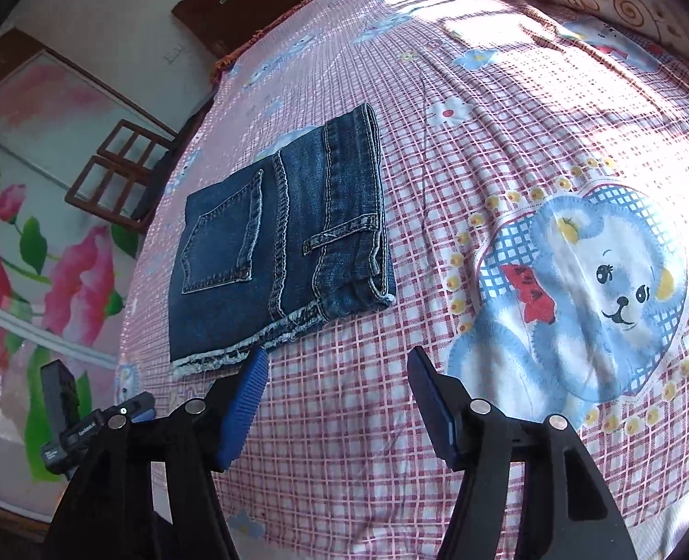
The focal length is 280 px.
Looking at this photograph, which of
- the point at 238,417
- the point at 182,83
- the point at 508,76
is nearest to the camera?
the point at 238,417

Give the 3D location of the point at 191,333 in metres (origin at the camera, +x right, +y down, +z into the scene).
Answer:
(-0.155, 0.054, 0.255)

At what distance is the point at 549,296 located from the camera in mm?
127

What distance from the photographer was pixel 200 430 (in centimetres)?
6.5

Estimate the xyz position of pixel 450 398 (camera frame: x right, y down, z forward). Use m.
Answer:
(0.033, 0.037, 0.079)

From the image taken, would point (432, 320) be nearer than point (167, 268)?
Yes

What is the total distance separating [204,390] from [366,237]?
23.3cm

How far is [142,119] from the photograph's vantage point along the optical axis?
4.951 ft

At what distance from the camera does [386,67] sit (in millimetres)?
316

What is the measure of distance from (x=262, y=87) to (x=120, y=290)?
1293 mm

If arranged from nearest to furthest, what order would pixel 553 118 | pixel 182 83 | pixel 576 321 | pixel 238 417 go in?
pixel 238 417
pixel 576 321
pixel 553 118
pixel 182 83

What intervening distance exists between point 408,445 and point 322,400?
6.8 centimetres

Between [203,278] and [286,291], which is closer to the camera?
[286,291]

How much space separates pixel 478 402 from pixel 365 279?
0.339ft

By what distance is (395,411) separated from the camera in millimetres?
152

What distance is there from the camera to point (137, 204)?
3.872 ft

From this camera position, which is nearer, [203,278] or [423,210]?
[423,210]

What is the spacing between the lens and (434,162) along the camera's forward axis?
0.677 ft

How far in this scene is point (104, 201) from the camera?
39.16 inches

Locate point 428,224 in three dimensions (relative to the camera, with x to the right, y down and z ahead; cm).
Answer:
(5.8, -3.8, 18.9)

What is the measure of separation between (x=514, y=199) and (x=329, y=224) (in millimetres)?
130

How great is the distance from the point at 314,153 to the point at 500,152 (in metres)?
0.157

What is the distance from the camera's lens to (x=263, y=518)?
0.549ft
